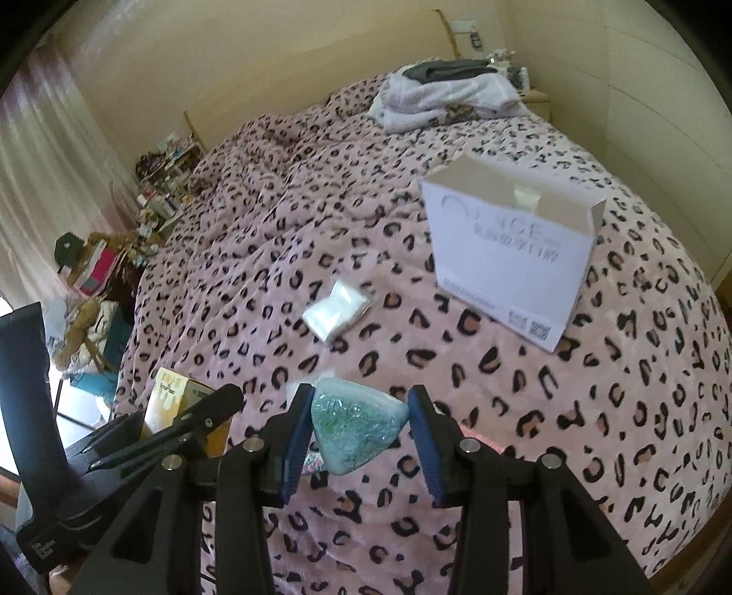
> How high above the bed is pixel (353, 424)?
9.9 inches
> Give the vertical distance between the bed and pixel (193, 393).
9.9 inches
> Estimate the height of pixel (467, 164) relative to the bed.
5.7 inches
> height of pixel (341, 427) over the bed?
10.0 inches
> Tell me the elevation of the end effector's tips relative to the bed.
9.0 inches
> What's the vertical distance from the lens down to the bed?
13.9 inches
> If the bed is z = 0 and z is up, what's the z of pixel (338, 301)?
1.0 inches
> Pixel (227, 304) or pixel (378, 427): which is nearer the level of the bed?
pixel (227, 304)
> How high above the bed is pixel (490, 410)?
0.0 inches
